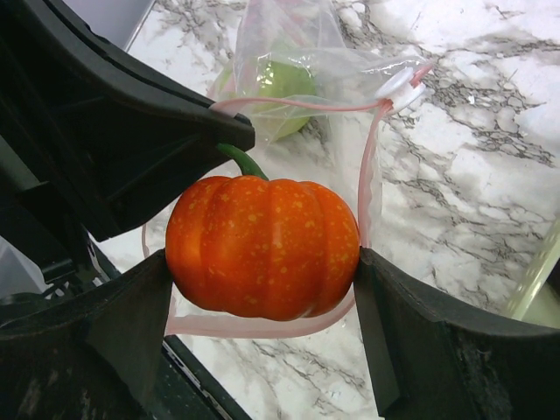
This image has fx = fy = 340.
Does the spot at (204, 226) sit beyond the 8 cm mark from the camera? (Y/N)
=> Y
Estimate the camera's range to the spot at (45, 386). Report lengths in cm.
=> 6.2 cm
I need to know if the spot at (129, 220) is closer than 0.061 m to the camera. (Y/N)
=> N
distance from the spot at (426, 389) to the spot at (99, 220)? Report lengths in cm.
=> 12.3 cm
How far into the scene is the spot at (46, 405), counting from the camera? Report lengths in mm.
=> 64 mm
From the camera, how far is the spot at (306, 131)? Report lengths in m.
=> 0.386 m
